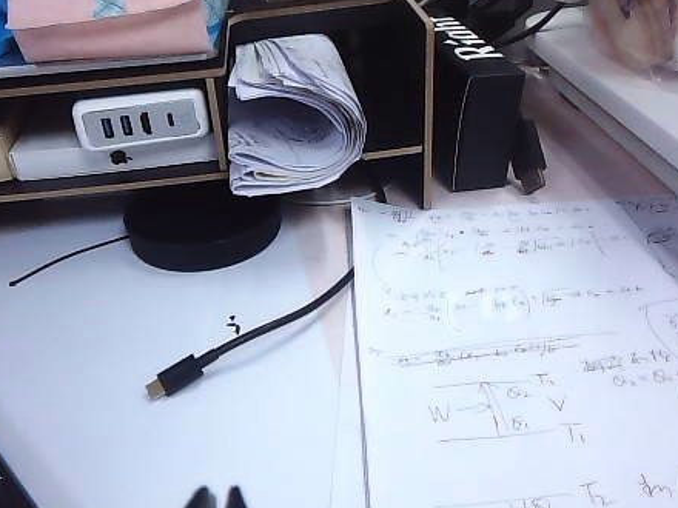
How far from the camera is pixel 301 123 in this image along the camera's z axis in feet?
1.367

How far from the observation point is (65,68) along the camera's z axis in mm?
380

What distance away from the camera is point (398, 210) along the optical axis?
452 millimetres

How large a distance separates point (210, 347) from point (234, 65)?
17.7 centimetres

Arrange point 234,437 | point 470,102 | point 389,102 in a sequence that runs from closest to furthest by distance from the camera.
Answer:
point 234,437, point 470,102, point 389,102

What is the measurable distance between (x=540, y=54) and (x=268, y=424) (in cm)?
40.0

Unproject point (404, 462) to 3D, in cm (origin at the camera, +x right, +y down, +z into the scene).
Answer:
(2.6, 8.3, 28.5)

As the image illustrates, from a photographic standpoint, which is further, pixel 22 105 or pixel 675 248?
pixel 22 105

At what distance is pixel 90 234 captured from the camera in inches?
17.81

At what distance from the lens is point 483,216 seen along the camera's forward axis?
17.50 inches

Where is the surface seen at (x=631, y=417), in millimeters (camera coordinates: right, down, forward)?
(119, 67, 302)

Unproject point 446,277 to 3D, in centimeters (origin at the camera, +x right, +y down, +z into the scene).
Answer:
(5.8, 1.3, 39.0)

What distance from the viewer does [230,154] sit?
0.389 meters

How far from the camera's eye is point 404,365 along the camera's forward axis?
1.090 feet

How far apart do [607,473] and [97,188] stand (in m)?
0.314

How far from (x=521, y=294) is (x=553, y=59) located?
0.816 ft

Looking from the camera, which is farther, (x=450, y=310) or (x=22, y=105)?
(x=22, y=105)

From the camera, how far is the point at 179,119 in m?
0.407

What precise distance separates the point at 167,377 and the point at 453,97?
0.252 metres

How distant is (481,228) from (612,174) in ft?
0.375

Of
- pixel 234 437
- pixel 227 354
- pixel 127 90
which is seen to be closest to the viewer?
pixel 234 437

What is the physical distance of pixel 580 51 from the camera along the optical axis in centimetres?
52.3
